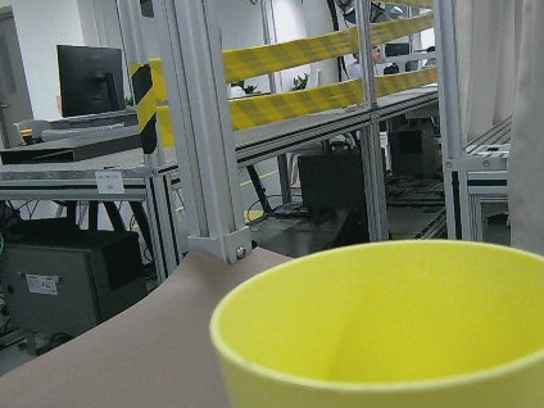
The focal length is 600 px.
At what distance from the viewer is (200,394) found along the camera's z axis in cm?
28.5

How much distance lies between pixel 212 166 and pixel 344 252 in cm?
25.3

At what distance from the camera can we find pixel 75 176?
1439 millimetres

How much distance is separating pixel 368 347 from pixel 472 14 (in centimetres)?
103.0

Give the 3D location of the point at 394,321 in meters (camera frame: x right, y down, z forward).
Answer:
(0.034, 0.033, 0.165)

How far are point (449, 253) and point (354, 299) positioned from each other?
0.029m

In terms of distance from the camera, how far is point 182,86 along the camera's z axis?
0.401 meters

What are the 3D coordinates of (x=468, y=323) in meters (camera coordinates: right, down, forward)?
(0.053, 0.032, 0.156)

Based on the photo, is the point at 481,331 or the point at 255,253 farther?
the point at 255,253

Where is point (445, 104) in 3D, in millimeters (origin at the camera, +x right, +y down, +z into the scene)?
(275, -157, 921)

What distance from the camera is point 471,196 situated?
0.940m

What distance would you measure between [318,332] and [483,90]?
1.091 metres

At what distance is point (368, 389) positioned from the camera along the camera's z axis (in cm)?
9.7

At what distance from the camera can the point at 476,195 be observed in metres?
0.935

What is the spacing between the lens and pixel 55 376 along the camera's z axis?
319mm

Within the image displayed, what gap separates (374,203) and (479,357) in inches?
87.46

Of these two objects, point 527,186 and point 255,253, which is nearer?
point 255,253

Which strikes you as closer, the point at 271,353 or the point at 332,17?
the point at 271,353

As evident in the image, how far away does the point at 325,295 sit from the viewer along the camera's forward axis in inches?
6.40

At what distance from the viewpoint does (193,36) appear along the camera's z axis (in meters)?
0.387

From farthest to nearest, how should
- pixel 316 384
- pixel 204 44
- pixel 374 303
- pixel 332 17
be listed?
1. pixel 332 17
2. pixel 204 44
3. pixel 374 303
4. pixel 316 384

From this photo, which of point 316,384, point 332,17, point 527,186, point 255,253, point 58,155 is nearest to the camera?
point 316,384

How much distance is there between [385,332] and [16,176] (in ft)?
5.077
